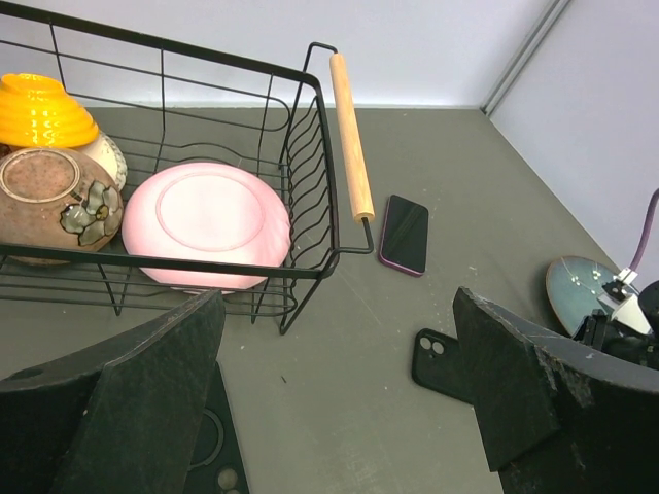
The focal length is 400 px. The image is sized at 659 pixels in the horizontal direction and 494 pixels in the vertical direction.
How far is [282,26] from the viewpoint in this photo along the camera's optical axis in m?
0.637

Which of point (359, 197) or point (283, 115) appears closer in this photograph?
point (359, 197)

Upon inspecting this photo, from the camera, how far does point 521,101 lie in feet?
3.067

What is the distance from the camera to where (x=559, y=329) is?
597 mm

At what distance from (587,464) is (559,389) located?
0.52 inches

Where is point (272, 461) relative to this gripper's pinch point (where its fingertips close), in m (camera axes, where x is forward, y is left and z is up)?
(0.231, 0.060, -0.185)

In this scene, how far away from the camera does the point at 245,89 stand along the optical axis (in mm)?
698

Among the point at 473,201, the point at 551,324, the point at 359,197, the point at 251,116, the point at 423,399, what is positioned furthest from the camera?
the point at 473,201

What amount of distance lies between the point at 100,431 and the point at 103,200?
0.402 metres

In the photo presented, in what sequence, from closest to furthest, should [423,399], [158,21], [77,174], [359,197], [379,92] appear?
[359,197] < [77,174] < [423,399] < [158,21] < [379,92]

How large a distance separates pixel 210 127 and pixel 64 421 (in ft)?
2.052

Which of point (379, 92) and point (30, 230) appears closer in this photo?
point (30, 230)

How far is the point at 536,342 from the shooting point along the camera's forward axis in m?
0.093

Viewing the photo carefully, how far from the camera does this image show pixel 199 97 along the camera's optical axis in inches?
25.97

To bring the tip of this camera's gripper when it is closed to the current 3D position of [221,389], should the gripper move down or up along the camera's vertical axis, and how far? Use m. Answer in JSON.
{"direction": "down", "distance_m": 0.122}

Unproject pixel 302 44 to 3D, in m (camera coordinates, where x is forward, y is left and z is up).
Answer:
(0.676, 0.055, 0.343)

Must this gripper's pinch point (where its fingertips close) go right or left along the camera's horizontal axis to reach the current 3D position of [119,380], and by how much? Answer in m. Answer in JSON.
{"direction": "left", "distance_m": 0.044}

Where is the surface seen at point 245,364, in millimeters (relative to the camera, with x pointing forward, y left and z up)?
(428, 95, -125)

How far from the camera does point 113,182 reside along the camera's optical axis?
444 millimetres

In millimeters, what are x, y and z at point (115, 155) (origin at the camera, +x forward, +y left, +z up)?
(499, 274, 115)

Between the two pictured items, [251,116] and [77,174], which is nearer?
[77,174]

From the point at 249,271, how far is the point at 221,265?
0.074 feet

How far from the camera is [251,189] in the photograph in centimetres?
51.2

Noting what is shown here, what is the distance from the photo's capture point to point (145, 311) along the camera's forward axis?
1.406 ft

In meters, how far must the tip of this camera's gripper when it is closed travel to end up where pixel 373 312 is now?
0.376

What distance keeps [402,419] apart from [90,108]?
0.598 meters

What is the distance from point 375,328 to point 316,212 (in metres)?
0.194
